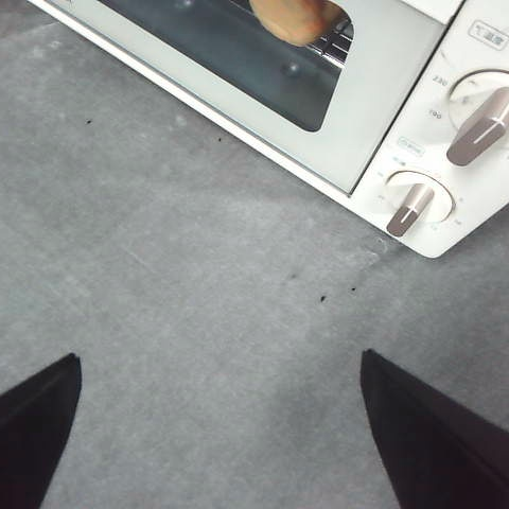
**Question:** How far do I shift left or right to line up with the bread at (295,17) in centimeters? A rough figure will do. Write numbers in words.
**Answer:** right four centimetres

**Question:** How much distance separates the camera from the bread at (295,17) in centimeters? A rough figure will do. Write numbers in words.
**Answer:** twenty-five centimetres

**Question:** Is the bread at (295,17) higher or lower than the gripper's aim point in the wrist camera, and by what distance in centimeters? A rough figure will do. Write numbers in words.
**Answer:** up ten centimetres

